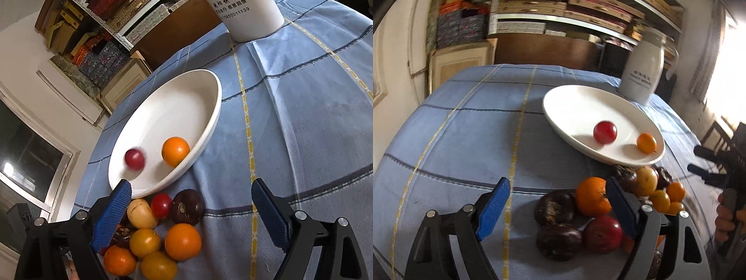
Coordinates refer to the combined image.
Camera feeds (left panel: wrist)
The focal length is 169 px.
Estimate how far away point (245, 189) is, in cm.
15.1
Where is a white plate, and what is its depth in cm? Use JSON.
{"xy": [179, 102], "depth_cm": 32.7}
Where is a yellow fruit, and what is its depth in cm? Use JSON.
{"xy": [144, 243], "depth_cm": 15.0}
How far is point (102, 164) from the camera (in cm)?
45.2
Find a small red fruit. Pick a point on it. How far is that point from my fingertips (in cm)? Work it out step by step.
Where the fingertips would meet: pixel (194, 182), depth ≈ 12.9 cm
Small red fruit: pixel (135, 159), depth ≈ 25.7 cm
Forward = object depth − fingertip depth = 25.7 − 12.9 = 12.8 cm
Right of the fingertips ≈ -9.3 cm
Down from the fingertips ≈ 0.1 cm
Straight-line distance = √(forward² + right² + down²) = √(12.8² + (-9.3)² + 0.1²) = 15.8 cm
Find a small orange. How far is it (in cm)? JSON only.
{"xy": [175, 151], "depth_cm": 19.3}
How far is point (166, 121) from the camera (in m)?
0.315
